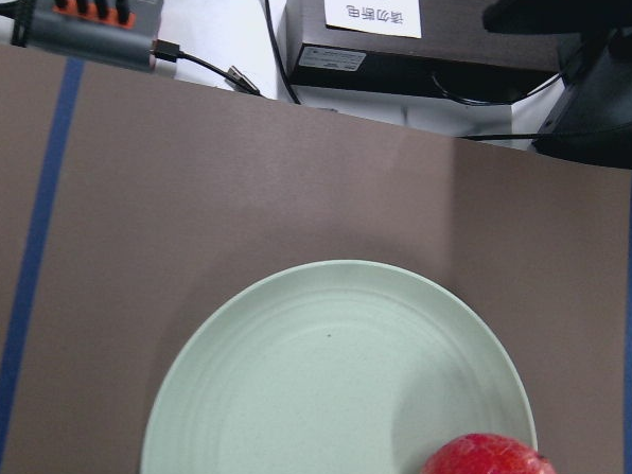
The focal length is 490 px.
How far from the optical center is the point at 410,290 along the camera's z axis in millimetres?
301

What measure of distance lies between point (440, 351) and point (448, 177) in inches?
4.69

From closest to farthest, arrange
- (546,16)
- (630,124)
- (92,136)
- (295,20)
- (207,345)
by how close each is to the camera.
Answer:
(207,345) < (92,136) < (546,16) < (295,20) < (630,124)

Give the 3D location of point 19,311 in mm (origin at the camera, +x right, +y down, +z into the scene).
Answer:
(-162, 41, 267)

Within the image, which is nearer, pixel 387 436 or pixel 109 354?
pixel 109 354

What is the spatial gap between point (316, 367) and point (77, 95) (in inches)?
8.54

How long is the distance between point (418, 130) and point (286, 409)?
20.4 centimetres

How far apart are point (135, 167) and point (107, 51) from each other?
0.455ft

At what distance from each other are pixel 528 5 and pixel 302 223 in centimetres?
20.2

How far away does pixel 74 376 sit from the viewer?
26.9 cm

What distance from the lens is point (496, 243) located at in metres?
0.343

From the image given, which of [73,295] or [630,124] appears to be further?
[630,124]

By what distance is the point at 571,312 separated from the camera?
1.144 ft

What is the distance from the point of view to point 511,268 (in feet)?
1.125

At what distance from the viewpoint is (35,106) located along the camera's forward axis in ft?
0.937

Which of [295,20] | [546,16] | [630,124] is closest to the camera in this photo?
[546,16]

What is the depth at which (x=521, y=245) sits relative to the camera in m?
0.347

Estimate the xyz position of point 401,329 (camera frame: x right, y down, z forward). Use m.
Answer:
(0.054, 0.058, 0.308)

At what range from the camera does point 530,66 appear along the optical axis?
0.412 meters

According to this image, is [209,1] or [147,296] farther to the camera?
[209,1]

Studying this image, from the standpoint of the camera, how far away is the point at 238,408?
0.919 feet

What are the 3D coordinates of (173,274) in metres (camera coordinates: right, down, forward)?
(-0.084, 0.022, 0.289)
